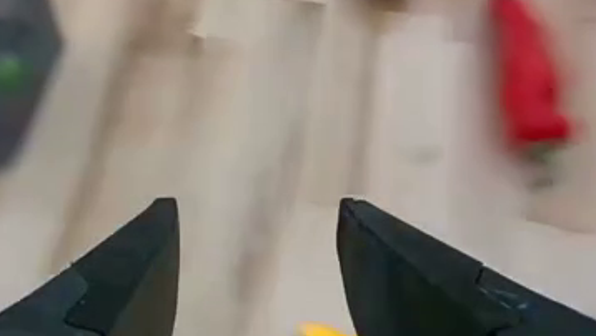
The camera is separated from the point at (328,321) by 0.30m.
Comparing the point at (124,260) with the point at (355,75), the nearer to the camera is the point at (124,260).
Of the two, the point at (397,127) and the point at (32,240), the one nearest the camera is the point at (32,240).
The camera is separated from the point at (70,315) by 0.06m.
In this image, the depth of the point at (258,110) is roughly 0.35m.
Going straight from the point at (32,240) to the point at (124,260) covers 0.27m.
